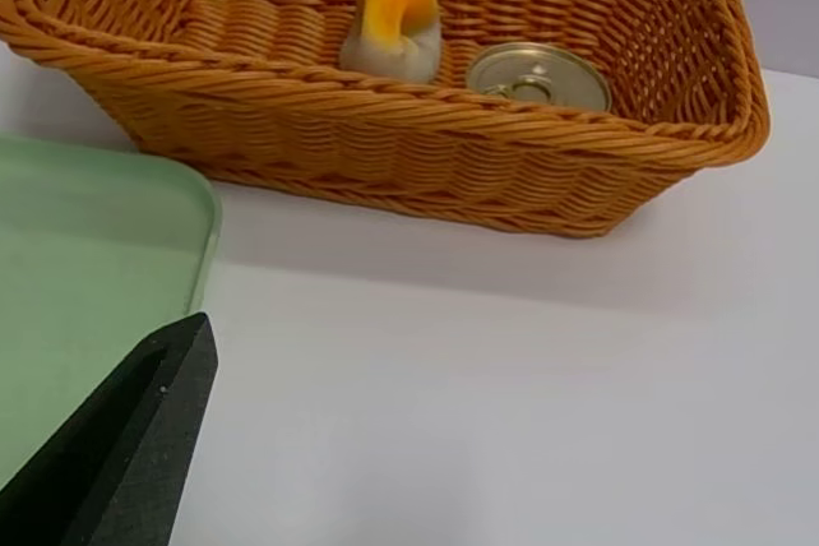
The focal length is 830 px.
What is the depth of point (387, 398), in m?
0.327
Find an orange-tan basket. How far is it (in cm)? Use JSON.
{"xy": [179, 4], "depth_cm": 41.4}
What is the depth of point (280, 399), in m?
0.318
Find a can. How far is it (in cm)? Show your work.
Location: (526, 72)
Edges: (471, 65), (607, 81)
Apparent size = sqrt((607 - 471)^2 + (81 - 65)^2) = 137 px
Real size: about 6.4 cm
Distance from the camera = focal length * real size / apparent size = 830 * 6.4 / 137 = 38.8 cm
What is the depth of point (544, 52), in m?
0.389
